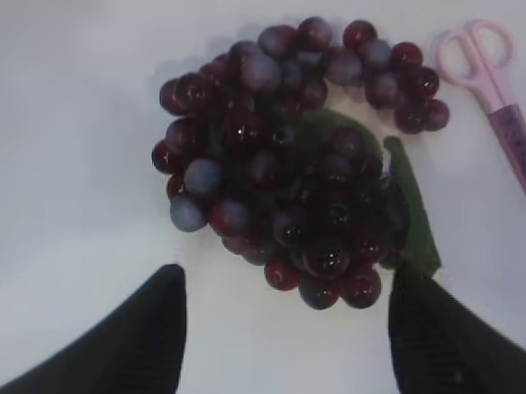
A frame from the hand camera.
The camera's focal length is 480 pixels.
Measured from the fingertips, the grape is 10.8cm away.
